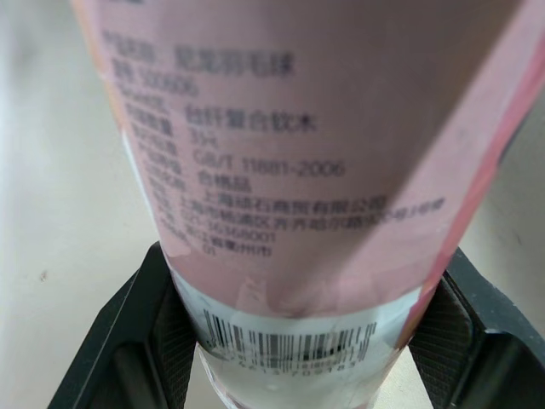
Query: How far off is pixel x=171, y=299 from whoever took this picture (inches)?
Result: That's 2.6 in.
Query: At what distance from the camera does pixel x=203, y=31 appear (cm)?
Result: It's 3.6 cm away.
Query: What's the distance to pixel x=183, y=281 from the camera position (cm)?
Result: 6.0 cm or so.
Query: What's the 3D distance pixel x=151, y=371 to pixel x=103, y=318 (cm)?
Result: I'd say 1.3 cm.
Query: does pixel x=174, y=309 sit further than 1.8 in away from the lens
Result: yes
